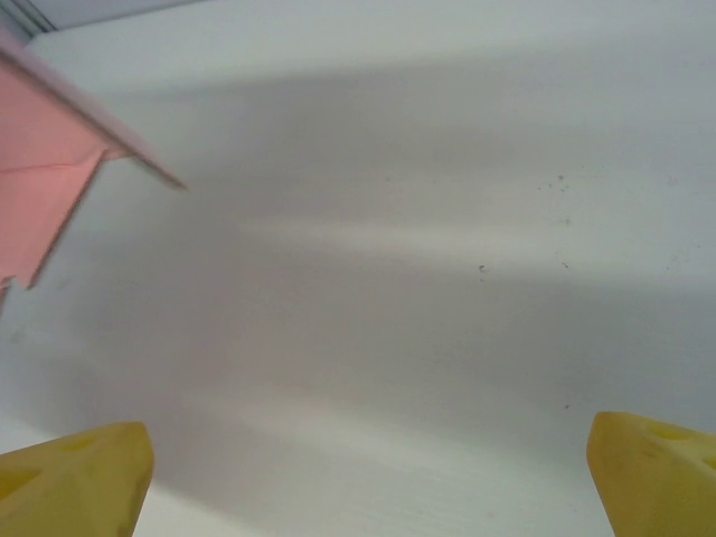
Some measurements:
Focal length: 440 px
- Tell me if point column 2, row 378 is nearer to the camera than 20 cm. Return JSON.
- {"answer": false}
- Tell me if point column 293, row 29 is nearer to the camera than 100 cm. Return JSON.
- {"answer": true}
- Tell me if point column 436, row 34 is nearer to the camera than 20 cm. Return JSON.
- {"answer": false}
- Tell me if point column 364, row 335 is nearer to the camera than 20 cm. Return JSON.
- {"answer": false}
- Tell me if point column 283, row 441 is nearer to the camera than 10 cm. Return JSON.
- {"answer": false}
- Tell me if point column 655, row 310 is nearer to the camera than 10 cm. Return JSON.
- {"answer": false}
